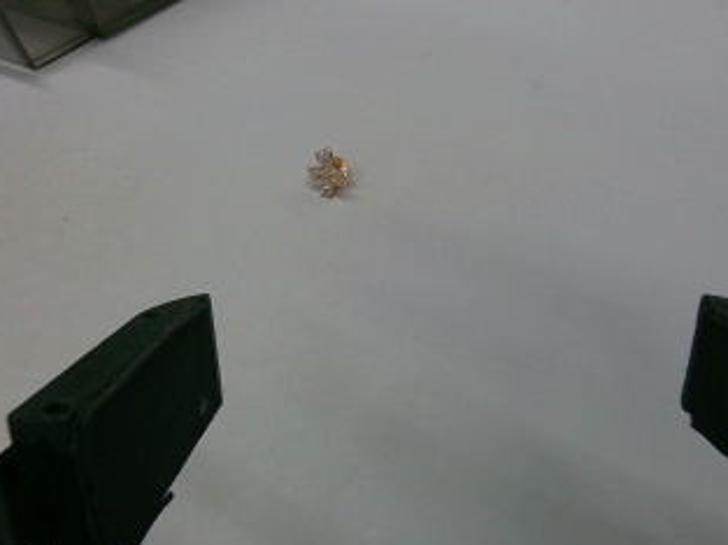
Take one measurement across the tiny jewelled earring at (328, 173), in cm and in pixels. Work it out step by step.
Actual span ≈ 1.5 cm
Edges: (312, 165), (347, 183)
Span in the image = √((347 − 312)² + (183 − 165)²) = 39 px
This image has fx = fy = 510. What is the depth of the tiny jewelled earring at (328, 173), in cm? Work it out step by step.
Depth = focal length × actual span / span in the image = 510 × 1.5 / 39 = 19.6 cm
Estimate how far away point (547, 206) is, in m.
0.19
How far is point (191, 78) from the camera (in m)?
0.24
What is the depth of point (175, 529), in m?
0.12
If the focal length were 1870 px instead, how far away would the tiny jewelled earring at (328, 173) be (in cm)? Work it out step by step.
Depth = focal length × actual span / span in the image = 1870 × 1.5 / 39 = 71.9 cm
